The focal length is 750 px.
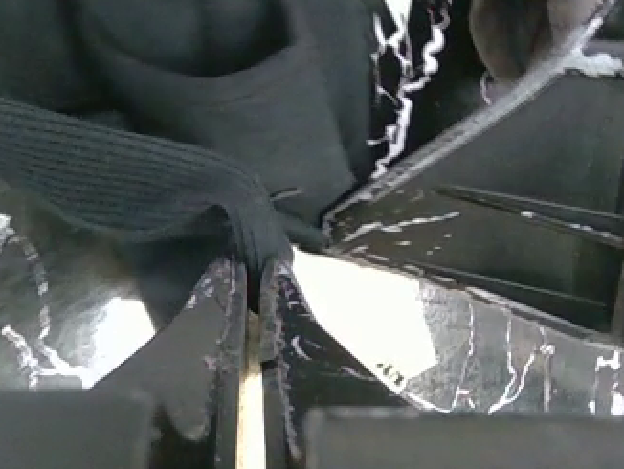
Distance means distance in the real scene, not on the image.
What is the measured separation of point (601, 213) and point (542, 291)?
23 millimetres

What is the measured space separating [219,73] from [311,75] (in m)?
0.02

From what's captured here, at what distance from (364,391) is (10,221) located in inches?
4.97

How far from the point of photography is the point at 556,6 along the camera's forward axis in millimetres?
203

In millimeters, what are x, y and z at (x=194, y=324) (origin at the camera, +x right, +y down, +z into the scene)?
(-17, 13, 107)

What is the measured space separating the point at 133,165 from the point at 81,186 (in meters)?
0.01

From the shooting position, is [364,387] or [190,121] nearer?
[364,387]

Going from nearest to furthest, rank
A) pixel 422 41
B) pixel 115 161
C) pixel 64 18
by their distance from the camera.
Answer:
1. pixel 115 161
2. pixel 64 18
3. pixel 422 41

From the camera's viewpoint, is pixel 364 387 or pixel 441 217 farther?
pixel 441 217

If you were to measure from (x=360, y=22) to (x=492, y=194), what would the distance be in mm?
63

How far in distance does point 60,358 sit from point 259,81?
8.9 cm

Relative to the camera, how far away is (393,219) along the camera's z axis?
197 millimetres

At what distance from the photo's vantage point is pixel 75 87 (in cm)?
17.2

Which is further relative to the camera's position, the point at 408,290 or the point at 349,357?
the point at 408,290

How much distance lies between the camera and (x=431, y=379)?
245 mm

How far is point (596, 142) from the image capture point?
169 millimetres

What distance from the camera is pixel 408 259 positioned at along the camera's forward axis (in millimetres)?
198

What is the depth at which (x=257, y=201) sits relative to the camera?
0.17 metres

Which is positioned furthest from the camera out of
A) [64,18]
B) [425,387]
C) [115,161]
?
[64,18]

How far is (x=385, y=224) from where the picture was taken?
0.20m

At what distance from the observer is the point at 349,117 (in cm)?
21.1

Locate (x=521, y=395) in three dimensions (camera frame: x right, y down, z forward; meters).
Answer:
(0.071, 0.054, 0.262)

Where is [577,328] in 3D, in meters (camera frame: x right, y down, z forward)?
(0.060, 0.021, 0.174)
